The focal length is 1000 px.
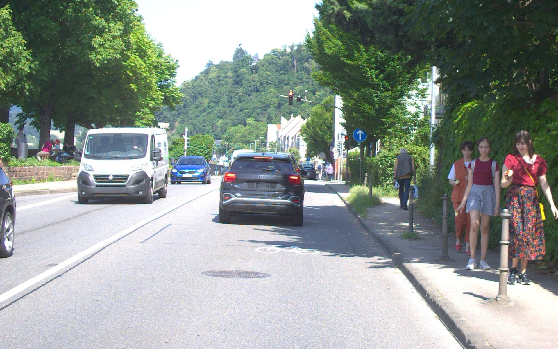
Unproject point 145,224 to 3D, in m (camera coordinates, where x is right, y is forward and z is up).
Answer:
(-2.52, 19.11, -1.02)

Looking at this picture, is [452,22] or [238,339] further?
[452,22]

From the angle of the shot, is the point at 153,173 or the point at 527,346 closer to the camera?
the point at 527,346

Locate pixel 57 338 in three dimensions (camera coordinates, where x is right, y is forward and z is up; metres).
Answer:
(-1.73, 7.85, -1.31)

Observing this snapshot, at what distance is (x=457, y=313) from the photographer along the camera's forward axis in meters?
9.09

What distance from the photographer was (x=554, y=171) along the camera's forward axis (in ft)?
36.1

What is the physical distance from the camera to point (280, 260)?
13797 mm

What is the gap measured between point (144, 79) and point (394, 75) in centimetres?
3091

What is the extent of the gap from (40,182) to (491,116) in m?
22.5

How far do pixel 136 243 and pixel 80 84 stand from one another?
4837cm

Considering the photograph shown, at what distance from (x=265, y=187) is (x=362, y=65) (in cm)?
1804

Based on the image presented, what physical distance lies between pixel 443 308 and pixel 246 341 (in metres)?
2.58

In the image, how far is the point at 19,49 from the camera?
43416mm

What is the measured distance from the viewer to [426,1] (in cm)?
1486

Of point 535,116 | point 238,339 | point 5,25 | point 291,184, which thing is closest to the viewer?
point 238,339

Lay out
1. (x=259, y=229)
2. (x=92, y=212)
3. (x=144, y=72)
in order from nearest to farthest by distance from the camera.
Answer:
(x=259, y=229)
(x=92, y=212)
(x=144, y=72)

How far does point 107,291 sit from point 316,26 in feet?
110

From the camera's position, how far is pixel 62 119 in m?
64.3

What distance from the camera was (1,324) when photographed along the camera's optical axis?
8.22 m

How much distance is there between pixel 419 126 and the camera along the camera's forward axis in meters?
36.6

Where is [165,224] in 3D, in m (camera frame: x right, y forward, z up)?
(-2.14, 19.18, -1.03)

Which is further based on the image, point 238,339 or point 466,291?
point 466,291

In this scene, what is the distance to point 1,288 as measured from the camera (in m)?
10.5
